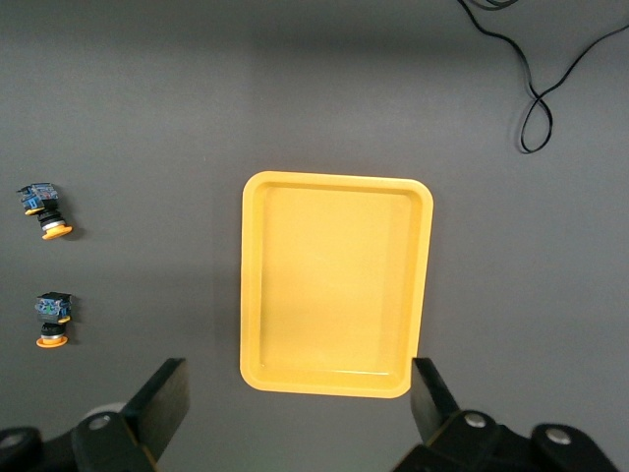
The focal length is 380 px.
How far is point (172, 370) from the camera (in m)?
0.14
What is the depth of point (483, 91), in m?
0.52
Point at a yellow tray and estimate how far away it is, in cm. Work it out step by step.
Pixel: (335, 245)
Edge pixels: (326, 393), (339, 175)
Size in the image = √((339 − 326)² + (393 − 175)²) = 218 px
Actual size ≈ 33.4 cm
Depth = focal length × actual size / size in the image = 380 × 33.4 / 218 = 58.2 cm
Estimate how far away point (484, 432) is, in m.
0.10
